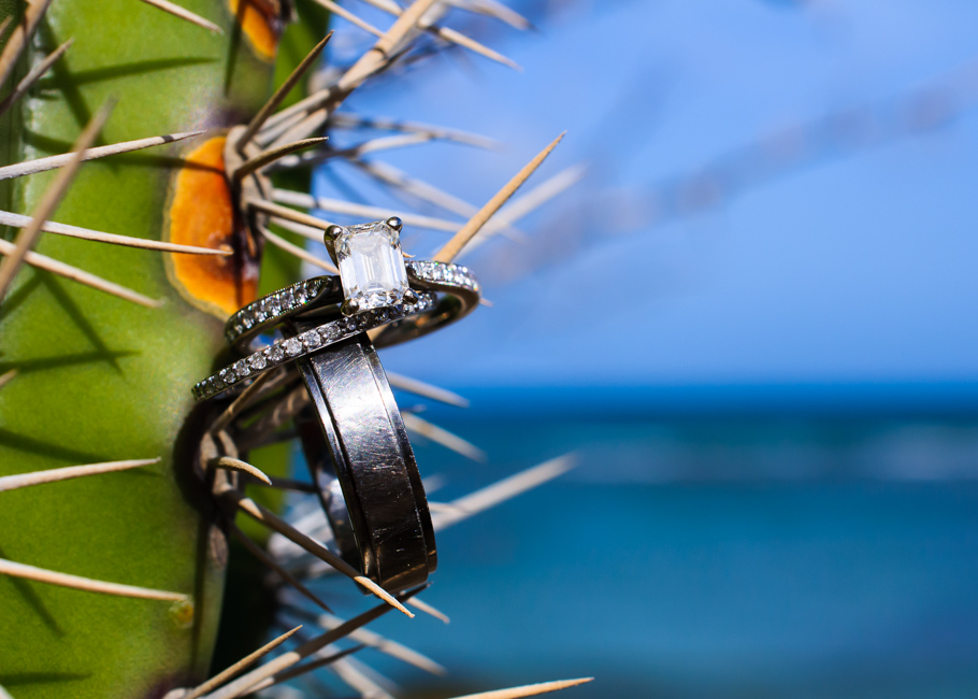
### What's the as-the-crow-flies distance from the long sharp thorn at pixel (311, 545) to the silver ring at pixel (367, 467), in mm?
8 mm

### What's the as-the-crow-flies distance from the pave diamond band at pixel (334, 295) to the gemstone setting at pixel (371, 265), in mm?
6 mm

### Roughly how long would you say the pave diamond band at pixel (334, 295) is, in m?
0.021 m

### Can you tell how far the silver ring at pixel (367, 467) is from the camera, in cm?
8.4 cm

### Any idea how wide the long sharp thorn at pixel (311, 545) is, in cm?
0.1 cm

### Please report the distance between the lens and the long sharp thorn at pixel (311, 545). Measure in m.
0.084 m

